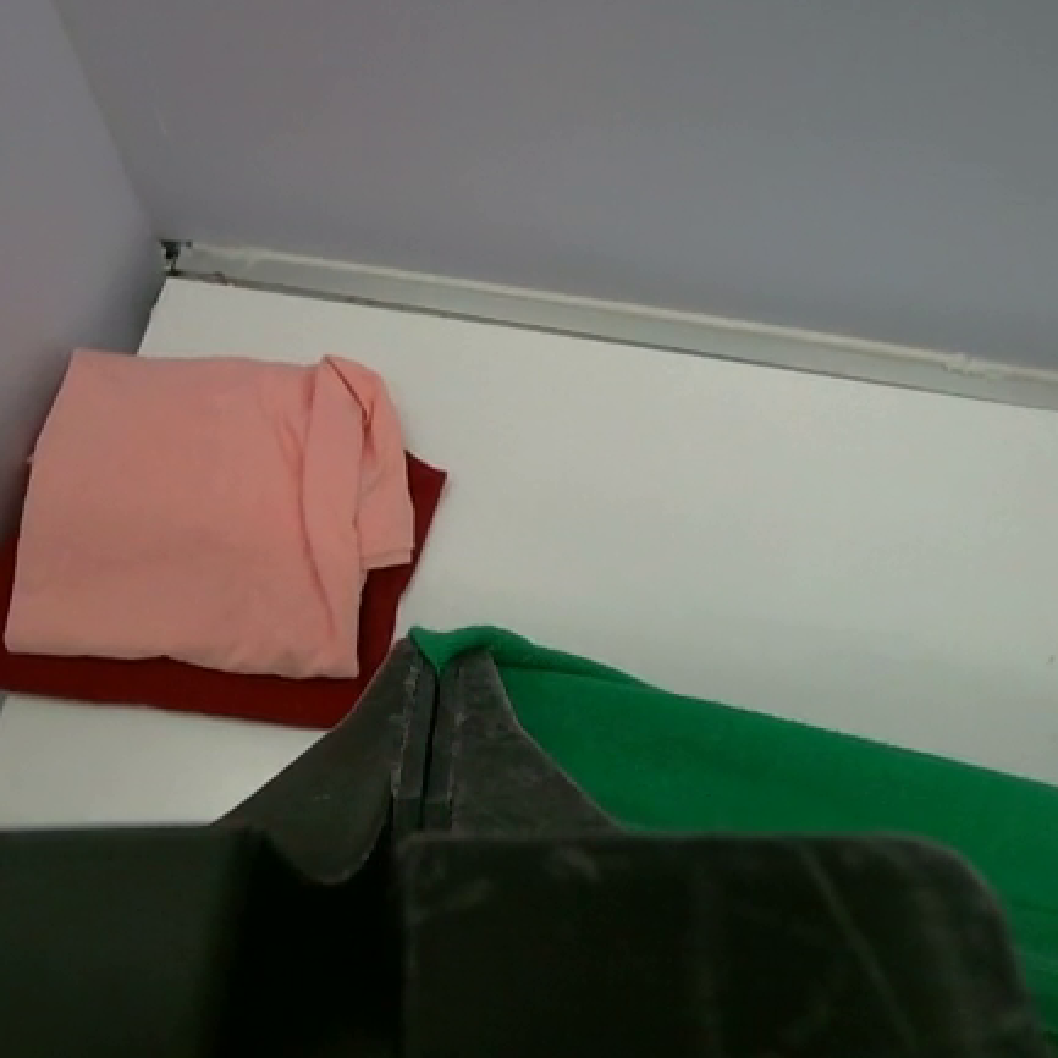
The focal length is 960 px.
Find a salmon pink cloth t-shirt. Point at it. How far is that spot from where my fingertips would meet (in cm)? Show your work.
Where the fingertips would meet: at (447, 656), depth ≈ 14.9 cm
Salmon pink cloth t-shirt: at (216, 502), depth ≈ 58.4 cm
Ahead = object depth - fingertip depth = 58.4 - 14.9 = 43.5 cm
Right of the fingertips ≈ -15.9 cm
Down from the fingertips ≈ -4.6 cm
Total distance = sqrt(ahead^2 + right^2 + down^2) = sqrt(43.5^2 + (-15.9)^2 + (-4.6)^2) = 46.5 cm
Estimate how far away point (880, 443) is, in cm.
66.6
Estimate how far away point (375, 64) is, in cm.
56.6
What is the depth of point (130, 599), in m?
0.56
